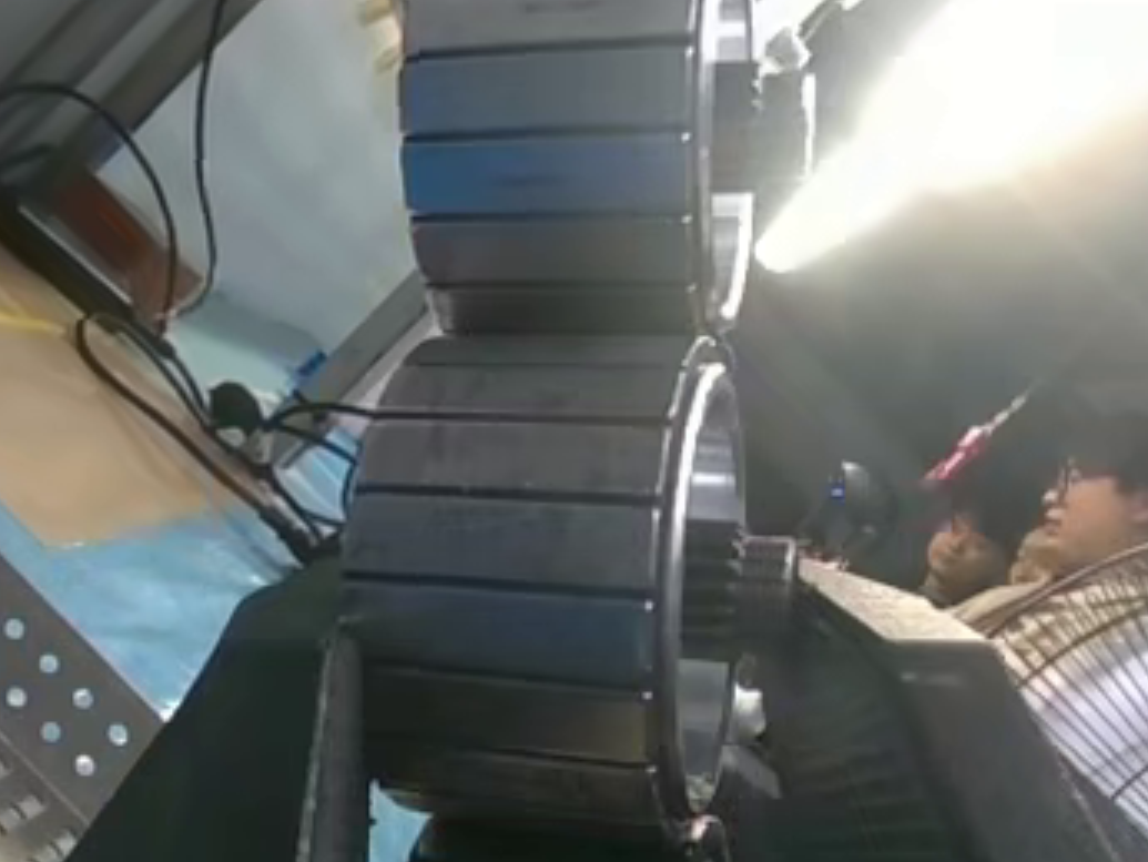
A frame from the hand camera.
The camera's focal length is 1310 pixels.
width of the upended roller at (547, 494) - 3.0 cm
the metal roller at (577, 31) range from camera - 9.5 cm
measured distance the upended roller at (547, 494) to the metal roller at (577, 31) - 3.5 cm
